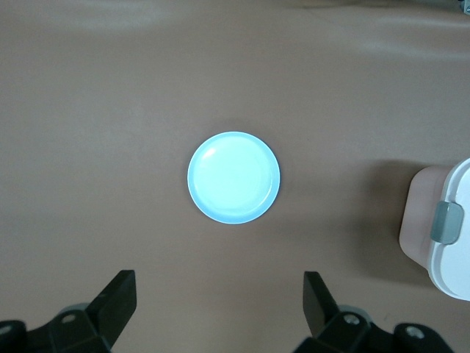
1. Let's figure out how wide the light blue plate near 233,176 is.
18.5 cm
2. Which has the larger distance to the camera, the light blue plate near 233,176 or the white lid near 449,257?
the light blue plate
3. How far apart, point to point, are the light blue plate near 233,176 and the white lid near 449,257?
39.2 cm
